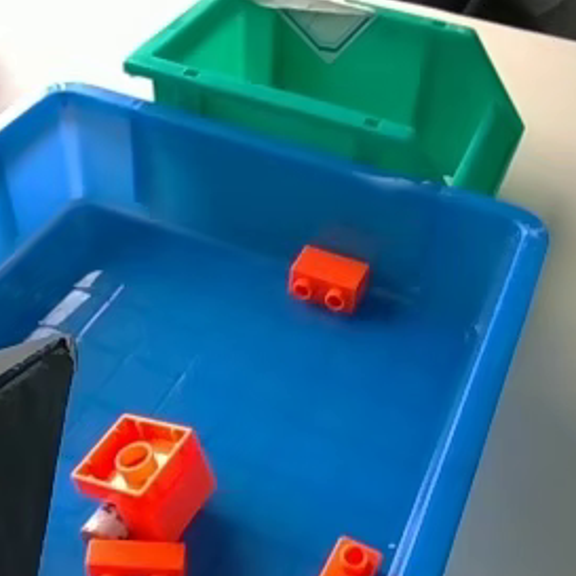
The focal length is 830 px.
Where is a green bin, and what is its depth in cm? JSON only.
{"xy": [317, 77], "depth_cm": 45.0}
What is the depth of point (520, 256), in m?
0.300
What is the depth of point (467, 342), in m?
0.341
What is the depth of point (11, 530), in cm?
7.9
